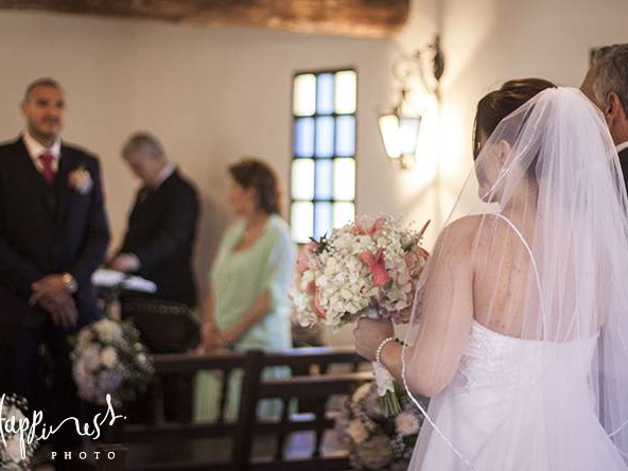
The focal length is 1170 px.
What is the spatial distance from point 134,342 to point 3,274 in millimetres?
731

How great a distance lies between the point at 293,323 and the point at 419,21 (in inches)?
95.5

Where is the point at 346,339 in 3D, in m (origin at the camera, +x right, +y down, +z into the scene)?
(0.23, 0.75, 8.33)

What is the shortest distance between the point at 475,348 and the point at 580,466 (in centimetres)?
41

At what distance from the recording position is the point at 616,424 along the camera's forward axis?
3026 mm

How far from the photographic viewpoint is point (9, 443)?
3319 millimetres

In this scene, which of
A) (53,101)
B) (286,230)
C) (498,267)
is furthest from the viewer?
(286,230)

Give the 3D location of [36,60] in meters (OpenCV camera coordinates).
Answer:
(-2.25, -1.41, 9.47)

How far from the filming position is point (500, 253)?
2805 mm

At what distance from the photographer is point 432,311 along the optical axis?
2.81 metres

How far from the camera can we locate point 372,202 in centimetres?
822

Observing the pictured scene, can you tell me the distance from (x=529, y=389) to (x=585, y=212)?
0.47 meters

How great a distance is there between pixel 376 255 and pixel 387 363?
296 millimetres

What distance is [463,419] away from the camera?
299 cm

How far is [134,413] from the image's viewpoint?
26.2 feet

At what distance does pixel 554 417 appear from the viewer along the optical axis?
9.66 ft

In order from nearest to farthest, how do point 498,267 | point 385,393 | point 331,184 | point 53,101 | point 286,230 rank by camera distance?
point 498,267 → point 385,393 → point 53,101 → point 286,230 → point 331,184

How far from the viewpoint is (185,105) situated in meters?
9.55

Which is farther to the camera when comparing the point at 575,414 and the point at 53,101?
the point at 53,101

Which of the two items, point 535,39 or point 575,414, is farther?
point 535,39

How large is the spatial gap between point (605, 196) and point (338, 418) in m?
1.94

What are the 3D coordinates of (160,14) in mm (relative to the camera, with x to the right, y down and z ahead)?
(-1056, -1524, 8055)

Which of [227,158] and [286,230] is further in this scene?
[227,158]
